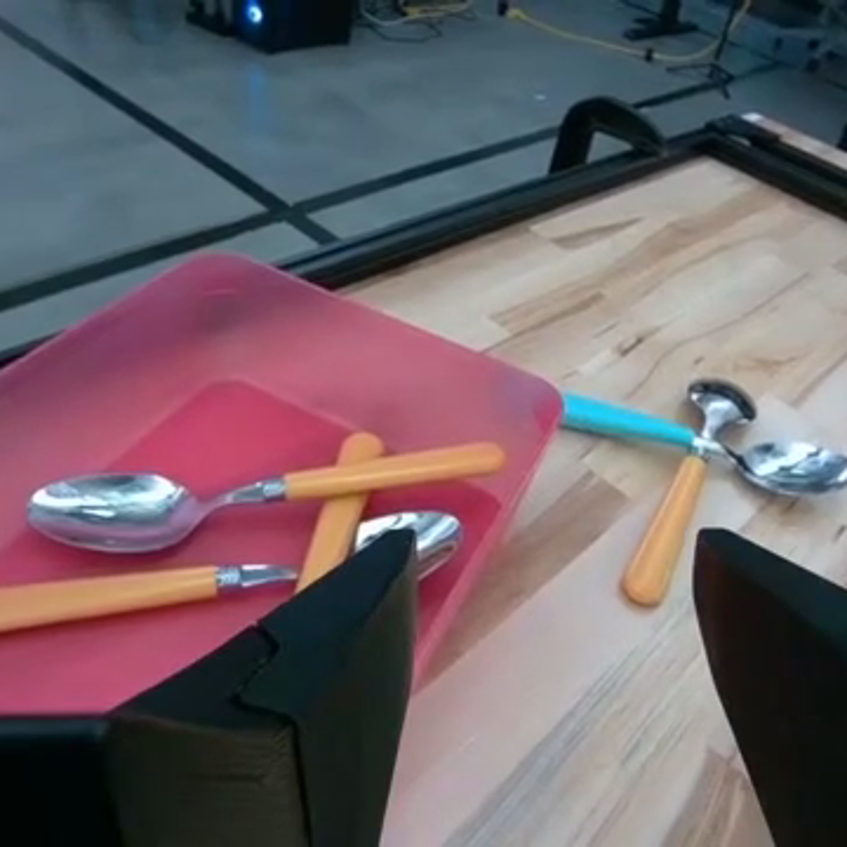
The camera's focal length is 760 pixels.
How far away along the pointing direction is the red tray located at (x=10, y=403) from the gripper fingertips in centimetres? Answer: About 17.3 cm.
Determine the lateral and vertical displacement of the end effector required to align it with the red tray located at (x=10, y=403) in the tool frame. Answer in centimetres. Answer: 18.9 cm left, 3.2 cm down.
